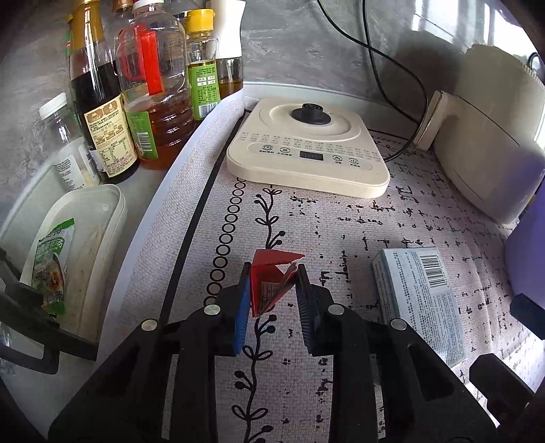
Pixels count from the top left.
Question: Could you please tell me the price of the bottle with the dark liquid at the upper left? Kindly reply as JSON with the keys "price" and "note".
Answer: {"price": null, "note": "I'm sorry, but the price can't be told from this photo."}

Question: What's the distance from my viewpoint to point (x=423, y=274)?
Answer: 122 millimetres

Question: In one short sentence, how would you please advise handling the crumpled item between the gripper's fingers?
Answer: Grip it gently from both sides so it doesn't tear or slip out.

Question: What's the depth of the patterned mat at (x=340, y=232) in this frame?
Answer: 174 millimetres

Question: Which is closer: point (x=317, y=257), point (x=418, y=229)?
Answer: point (x=317, y=257)

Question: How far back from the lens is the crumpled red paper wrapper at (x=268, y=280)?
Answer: 115 millimetres

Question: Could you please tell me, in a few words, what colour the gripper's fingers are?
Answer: Black.

